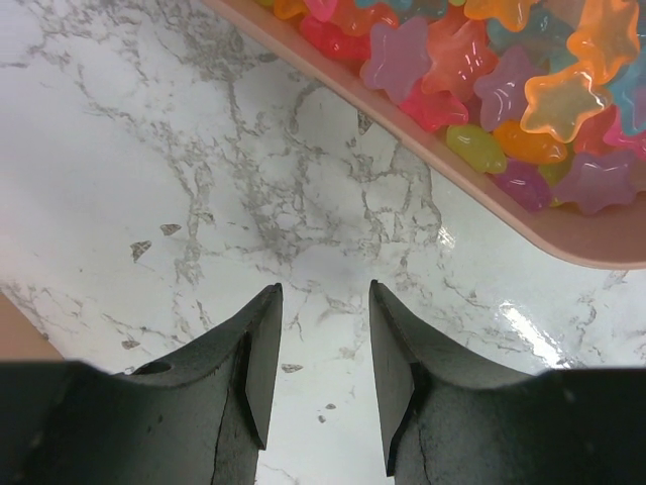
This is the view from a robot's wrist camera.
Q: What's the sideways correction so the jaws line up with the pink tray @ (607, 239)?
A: 8.0 centimetres right.
